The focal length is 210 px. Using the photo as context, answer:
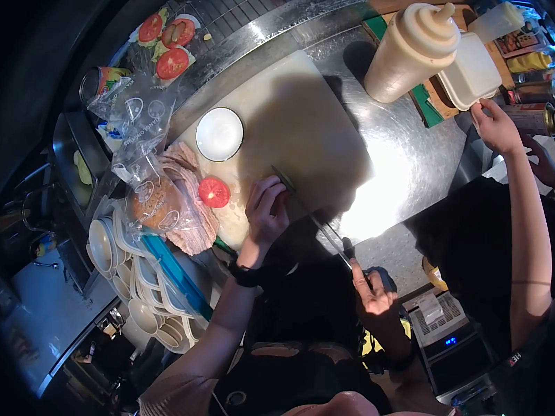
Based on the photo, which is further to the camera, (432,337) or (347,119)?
(432,337)

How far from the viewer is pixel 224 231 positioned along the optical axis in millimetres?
440

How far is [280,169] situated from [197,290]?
30.2 cm

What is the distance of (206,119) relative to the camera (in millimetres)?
358

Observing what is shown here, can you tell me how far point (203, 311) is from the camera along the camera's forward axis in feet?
1.318

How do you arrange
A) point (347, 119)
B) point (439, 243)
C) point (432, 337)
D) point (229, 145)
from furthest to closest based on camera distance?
point (432, 337) → point (439, 243) → point (229, 145) → point (347, 119)

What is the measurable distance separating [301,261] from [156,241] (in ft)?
1.050

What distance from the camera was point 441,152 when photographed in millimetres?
310

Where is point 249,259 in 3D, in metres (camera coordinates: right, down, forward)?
(-0.052, 0.093, 0.376)

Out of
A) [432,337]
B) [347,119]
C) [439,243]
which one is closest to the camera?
[347,119]

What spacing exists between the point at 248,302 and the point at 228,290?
4.5 centimetres

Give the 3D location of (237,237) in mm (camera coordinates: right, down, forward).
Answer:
(-84, 62, 439)

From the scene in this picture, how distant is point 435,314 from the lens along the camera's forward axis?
949mm

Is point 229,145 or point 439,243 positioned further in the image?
point 439,243

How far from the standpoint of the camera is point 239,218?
1.397 feet

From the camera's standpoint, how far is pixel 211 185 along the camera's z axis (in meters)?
0.398

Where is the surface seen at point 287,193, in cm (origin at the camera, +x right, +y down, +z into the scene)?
(1.6, -2.4, 35.6)

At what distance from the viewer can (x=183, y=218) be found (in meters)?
0.376

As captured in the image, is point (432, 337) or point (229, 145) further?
point (432, 337)

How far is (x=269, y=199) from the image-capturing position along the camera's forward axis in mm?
331

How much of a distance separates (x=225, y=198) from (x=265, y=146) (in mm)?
125

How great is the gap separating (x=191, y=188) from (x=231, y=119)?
149 mm

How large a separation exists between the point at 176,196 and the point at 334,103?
0.318 meters
